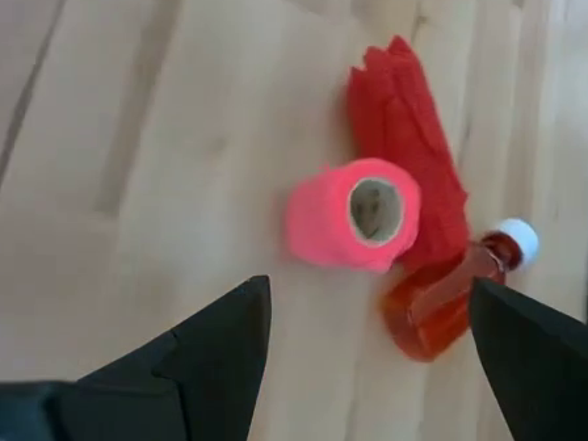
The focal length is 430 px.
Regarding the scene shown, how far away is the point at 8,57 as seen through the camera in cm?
18.4

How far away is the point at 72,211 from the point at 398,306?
15.9cm

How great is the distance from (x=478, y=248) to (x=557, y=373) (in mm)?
175

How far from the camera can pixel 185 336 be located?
74 millimetres

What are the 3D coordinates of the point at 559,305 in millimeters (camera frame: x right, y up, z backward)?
(190, -61, -286)

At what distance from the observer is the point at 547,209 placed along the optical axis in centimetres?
29.2

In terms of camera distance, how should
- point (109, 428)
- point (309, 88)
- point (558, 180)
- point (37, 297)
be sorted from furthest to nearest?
point (558, 180), point (309, 88), point (37, 297), point (109, 428)

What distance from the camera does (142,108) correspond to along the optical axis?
0.660 feet

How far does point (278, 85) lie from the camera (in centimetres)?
22.6

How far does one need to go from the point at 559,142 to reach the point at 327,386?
0.821ft

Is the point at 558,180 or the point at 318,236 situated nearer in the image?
the point at 318,236

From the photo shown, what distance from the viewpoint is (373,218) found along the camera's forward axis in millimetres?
185

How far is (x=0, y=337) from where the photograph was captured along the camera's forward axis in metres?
0.174

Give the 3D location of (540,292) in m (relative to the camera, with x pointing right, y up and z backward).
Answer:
(0.172, -0.050, -0.281)

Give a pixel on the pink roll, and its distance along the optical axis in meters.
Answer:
[352, 213], 0.185 meters

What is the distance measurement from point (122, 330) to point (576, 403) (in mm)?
174

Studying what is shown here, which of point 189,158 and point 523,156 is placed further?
point 523,156

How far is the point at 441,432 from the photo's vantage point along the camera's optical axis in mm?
241
